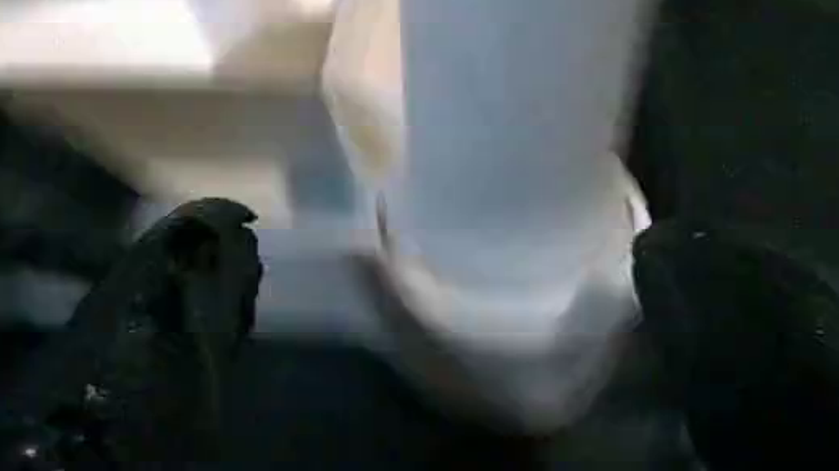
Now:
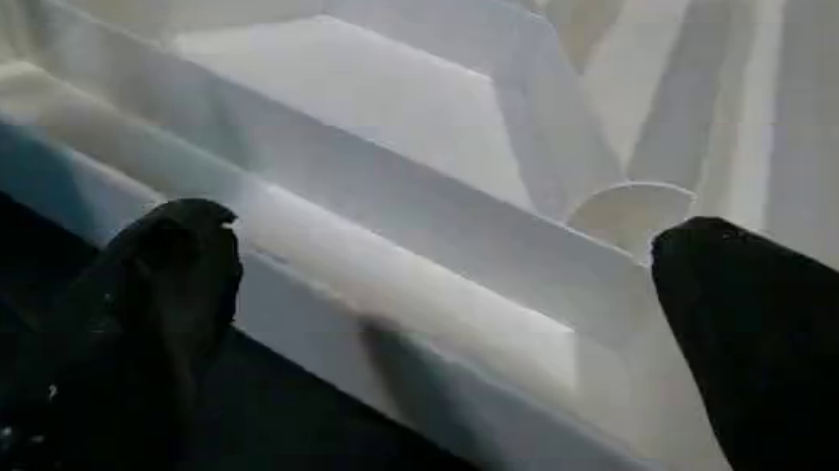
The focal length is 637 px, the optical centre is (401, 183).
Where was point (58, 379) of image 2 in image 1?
on the gripper
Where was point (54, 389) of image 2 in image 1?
on the gripper
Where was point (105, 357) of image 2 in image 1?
on the gripper
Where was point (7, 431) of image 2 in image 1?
on the gripper
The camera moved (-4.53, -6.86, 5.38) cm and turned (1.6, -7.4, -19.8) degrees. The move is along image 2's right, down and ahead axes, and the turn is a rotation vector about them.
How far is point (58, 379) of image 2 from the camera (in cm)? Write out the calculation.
In image 1: it moves with the camera, so can't triangulate
Estimated depth ≈ 5.7 cm
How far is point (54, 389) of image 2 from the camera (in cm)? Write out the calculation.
In image 1: it moves with the camera, so can't triangulate
Estimated depth ≈ 5.7 cm
